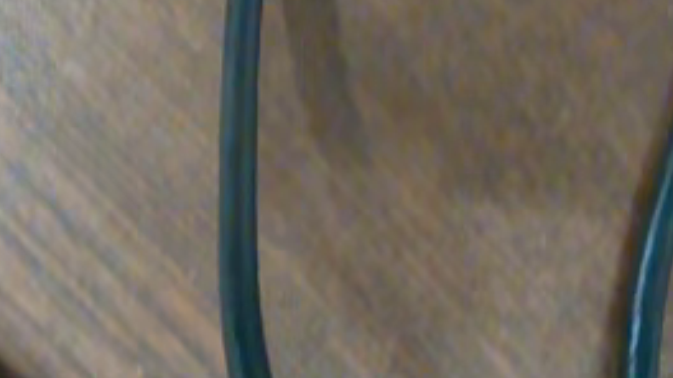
Along the camera's viewing axis, the spot at (256, 52) is 13.4 centimeters out.
Seen from the camera, the spot at (368, 126) lies at a depth of 13.5 centimeters.
The z-distance from the camera to the spot at (205, 223) is 13.6 centimeters.
Looking through the camera, the spot at (164, 19) is about 13.5 centimeters away.
The spot at (559, 302) has a depth from the camera of 13.4 centimeters.
